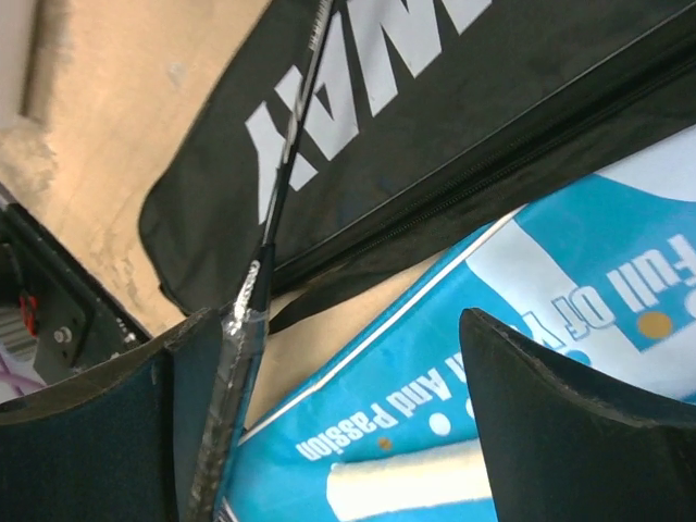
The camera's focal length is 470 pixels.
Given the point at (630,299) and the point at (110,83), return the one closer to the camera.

the point at (630,299)

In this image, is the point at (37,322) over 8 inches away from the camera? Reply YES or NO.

YES

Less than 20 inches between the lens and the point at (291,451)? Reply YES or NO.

YES

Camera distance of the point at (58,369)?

16.0 inches

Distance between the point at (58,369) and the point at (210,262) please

9.0 inches

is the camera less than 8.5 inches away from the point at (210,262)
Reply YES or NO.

NO

